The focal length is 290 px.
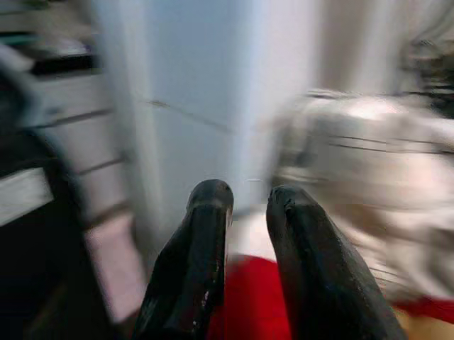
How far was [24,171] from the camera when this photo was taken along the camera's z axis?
32.6 centimetres

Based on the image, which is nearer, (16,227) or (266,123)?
(266,123)

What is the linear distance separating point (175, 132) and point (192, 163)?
0.038 m

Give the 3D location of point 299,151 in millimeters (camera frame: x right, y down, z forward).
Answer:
(69, -15, 273)

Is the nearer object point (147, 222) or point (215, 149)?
point (215, 149)

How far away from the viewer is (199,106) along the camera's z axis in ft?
0.907

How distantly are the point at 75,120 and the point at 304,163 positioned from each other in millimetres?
789

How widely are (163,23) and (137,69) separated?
65mm

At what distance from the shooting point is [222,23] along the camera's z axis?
0.221m

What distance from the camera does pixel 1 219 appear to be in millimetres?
318

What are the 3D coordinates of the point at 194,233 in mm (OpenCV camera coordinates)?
(-8, 15, 66)

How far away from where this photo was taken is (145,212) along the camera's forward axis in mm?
425

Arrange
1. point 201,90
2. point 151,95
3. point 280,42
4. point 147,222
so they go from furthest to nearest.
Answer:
point 147,222
point 151,95
point 201,90
point 280,42

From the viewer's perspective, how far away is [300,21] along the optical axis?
235 millimetres

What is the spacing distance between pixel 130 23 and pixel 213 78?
0.117 metres

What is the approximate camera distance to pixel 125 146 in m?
0.373

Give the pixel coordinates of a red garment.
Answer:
(252,297)

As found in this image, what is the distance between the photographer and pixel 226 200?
84 mm
